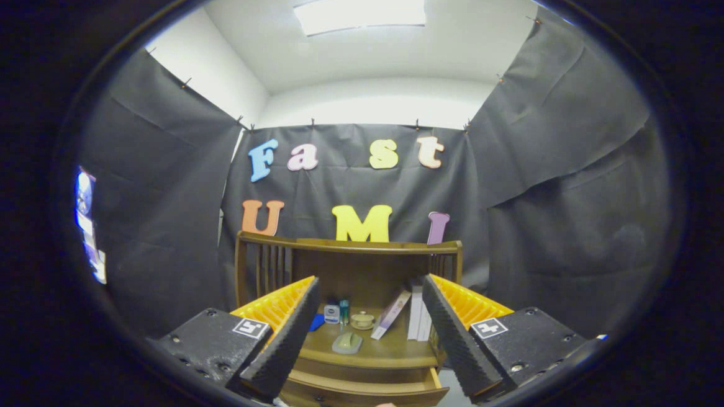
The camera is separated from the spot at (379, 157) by 1268 mm.
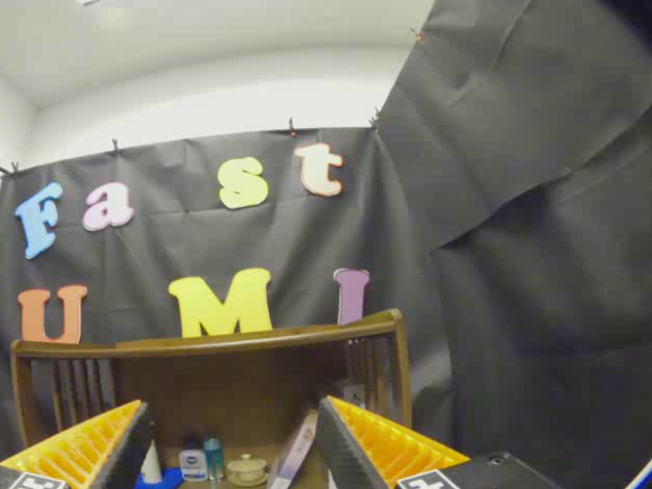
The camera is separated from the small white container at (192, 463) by 531 mm.
